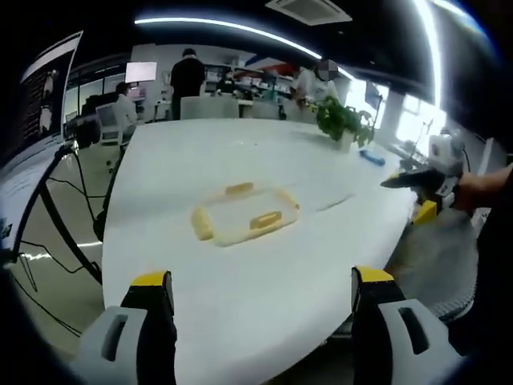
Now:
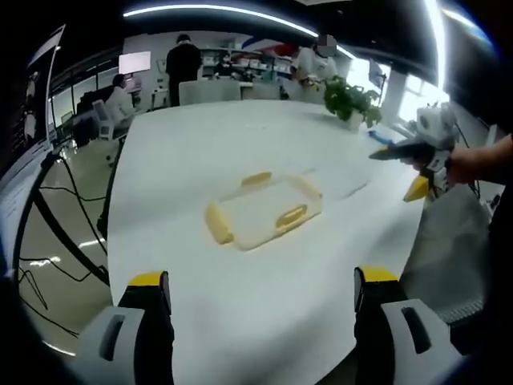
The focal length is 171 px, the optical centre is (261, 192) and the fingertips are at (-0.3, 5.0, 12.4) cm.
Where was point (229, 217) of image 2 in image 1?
[211, 219]
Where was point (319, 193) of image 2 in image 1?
[296, 204]
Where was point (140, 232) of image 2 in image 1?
[134, 227]
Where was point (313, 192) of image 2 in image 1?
[290, 202]
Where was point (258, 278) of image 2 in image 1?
[231, 270]
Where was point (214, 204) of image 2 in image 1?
[200, 208]
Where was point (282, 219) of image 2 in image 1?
[256, 222]
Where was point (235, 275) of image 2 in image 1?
[210, 266]
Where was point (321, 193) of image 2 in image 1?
[297, 204]
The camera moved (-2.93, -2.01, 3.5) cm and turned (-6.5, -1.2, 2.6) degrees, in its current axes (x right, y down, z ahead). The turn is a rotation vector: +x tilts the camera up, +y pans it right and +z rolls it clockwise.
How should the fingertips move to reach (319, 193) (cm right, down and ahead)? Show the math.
In image 1: (296, 204)
Lens distortion: too large to triangulate
Estimated depth: about 31.5 cm
Right of the camera: about 11.1 cm
Down from the camera: about 0.2 cm
From the fingertips = (right, down, depth) - fingertips = (11.1, 0.2, 31.5) - (-0.3, 5.0, 12.4) = (11.4, -4.8, 19.1) cm
Would closing now pinch that exact spot? no
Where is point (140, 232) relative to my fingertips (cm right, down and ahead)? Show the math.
In image 1: (134, 227)
Lens distortion: too large to triangulate
Estimated depth: about 20.9 cm
Right of the camera: about -18.6 cm
Down from the camera: about 6.1 cm
From the fingertips = (right, down, depth) - fingertips = (-18.6, 6.1, 20.9) - (-0.3, 5.0, 12.4) = (-18.3, 1.1, 8.5) cm
Would closing now pinch that exact spot? no
